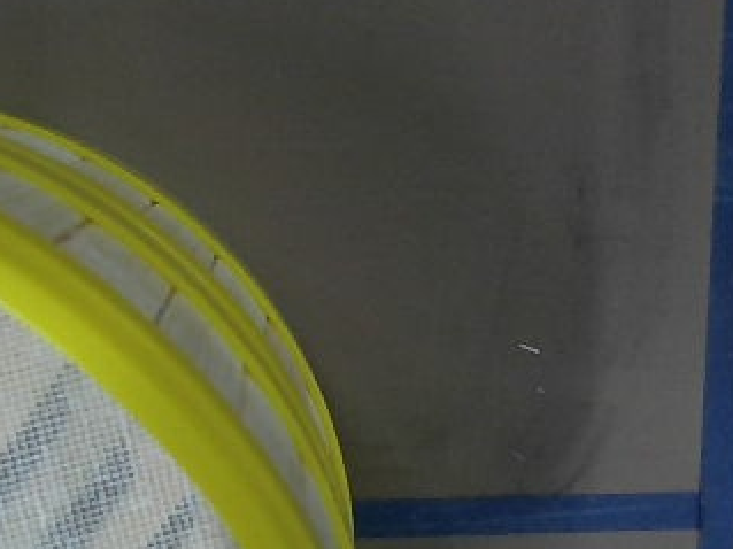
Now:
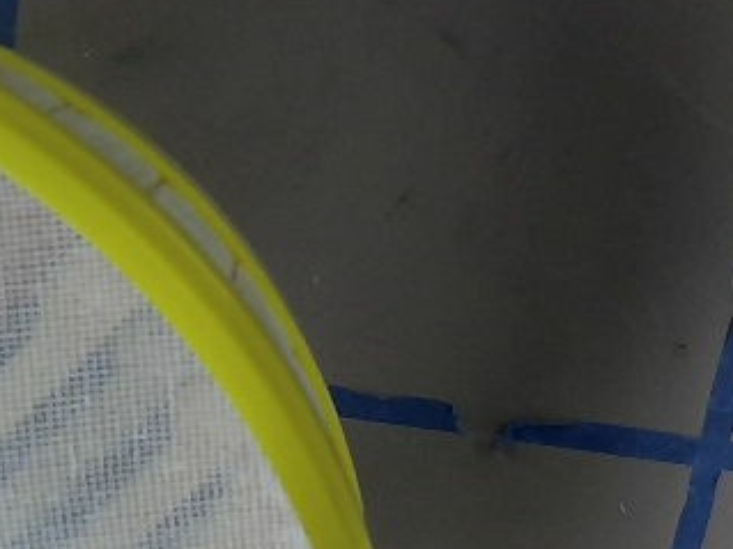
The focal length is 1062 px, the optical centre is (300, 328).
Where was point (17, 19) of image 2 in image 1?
out of view
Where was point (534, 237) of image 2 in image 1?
out of view
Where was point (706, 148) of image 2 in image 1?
out of view
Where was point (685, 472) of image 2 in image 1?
out of view
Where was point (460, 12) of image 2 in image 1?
out of view
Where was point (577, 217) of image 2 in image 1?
out of view
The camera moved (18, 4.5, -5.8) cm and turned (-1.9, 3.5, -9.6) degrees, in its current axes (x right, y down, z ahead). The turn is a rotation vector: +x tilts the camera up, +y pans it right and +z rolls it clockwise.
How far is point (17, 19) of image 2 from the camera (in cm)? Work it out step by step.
In image 1: out of view, so can't triangulate
Depth by eye ~ 30.3 cm
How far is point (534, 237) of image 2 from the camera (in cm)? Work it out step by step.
In image 1: out of view, so can't triangulate
Depth by eye ~ 32.3 cm
